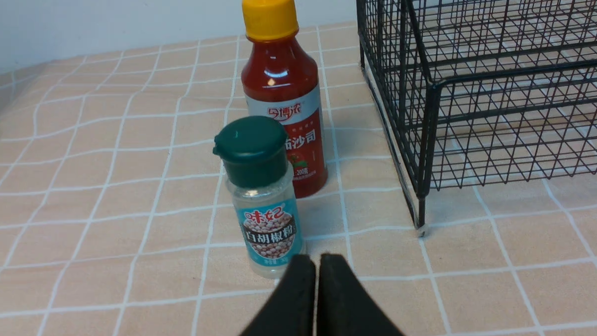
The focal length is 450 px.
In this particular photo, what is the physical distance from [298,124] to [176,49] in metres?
0.323

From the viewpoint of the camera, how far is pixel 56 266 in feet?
1.031

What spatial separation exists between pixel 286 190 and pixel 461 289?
4.76 inches

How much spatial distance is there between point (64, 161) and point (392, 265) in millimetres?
304

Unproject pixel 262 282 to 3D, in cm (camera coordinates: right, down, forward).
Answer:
(-2.3, 7.3, 28.4)

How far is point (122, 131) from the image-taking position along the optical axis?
43.3 cm

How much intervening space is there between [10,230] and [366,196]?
0.272 m

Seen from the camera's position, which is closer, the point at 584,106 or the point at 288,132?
the point at 288,132

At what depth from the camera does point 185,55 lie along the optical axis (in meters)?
0.543

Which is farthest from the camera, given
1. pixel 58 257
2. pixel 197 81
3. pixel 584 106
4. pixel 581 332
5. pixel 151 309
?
pixel 197 81

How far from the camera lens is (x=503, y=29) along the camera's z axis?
1.602 feet

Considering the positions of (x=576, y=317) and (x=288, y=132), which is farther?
(x=288, y=132)

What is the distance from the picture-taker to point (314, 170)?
1.083ft

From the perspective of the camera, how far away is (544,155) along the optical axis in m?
0.343

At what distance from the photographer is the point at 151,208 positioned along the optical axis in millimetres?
349

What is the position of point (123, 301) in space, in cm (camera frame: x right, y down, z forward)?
(-11.0, 8.4, 28.5)

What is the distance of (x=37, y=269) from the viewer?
0.314 m
